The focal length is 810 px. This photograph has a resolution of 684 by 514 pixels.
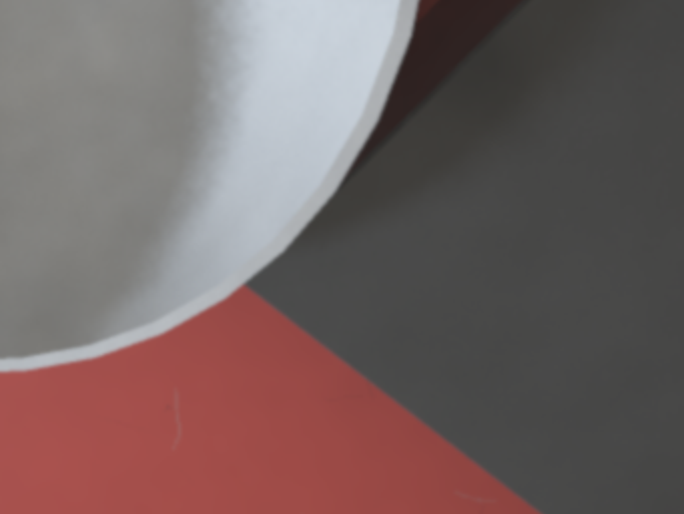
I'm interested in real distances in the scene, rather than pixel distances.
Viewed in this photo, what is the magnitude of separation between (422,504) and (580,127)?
15.4 cm

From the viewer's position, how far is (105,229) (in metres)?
0.18

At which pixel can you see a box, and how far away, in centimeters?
(642, 237), 18.1 centimeters

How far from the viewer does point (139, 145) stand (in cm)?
18.8

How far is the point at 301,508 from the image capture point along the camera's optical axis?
0.27 metres

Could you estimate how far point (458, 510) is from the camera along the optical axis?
0.908 feet

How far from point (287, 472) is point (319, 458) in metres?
0.01

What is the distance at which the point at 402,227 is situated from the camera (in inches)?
6.89

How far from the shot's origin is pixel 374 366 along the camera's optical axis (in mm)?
191

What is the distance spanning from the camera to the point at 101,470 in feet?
0.85

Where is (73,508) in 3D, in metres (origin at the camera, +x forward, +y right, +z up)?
(0.265, -0.091, -0.085)

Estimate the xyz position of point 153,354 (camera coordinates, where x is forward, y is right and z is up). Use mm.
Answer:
(239, -57, -29)

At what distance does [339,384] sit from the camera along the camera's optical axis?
0.25 metres

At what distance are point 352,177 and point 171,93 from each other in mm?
51

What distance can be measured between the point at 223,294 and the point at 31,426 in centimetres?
12.7
